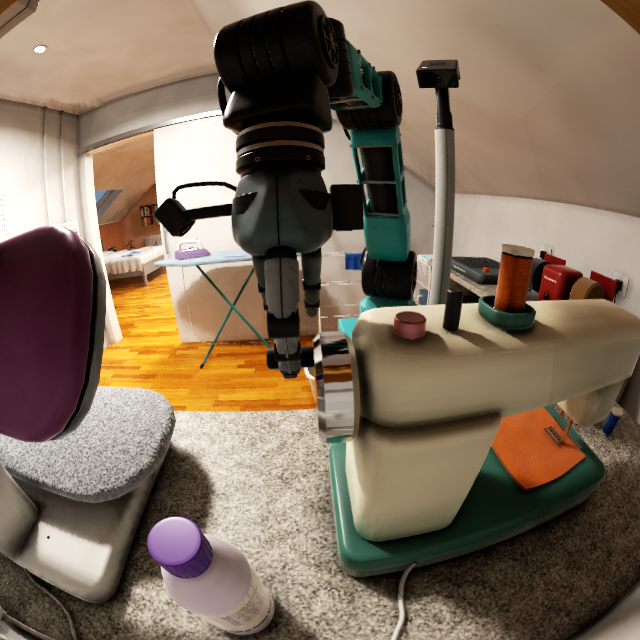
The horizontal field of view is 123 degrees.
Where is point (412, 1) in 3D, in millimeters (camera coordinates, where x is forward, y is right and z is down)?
(485, 273, -940)

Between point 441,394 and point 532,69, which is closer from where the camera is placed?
point 441,394

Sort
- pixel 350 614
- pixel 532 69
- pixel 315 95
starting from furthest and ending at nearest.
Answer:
pixel 532 69 > pixel 350 614 > pixel 315 95

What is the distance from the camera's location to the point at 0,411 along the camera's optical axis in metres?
0.17

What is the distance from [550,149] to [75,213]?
11.484ft

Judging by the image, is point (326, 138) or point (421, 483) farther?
point (326, 138)

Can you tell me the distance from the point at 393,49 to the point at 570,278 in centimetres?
108.7

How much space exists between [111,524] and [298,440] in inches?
12.68

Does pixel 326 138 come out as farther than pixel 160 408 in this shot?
Yes

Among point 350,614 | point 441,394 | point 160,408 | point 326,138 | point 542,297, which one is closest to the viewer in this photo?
point 441,394

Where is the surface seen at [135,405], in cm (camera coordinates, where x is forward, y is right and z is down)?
(39.9, -29.3, 13.6)

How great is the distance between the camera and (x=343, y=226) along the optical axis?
18.8 centimetres

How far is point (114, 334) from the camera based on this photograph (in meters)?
2.70

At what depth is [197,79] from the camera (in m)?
1.83

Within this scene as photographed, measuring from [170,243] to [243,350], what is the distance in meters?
1.17

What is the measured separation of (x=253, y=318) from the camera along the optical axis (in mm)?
2678

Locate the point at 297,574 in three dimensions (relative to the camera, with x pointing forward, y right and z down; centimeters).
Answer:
(25.5, -2.6, 29.2)

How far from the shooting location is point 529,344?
183mm

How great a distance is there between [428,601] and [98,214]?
7.81m

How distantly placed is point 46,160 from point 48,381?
9.404 ft

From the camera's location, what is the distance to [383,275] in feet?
2.06

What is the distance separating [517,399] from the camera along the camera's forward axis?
0.19 m

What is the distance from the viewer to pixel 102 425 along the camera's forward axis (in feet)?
1.14
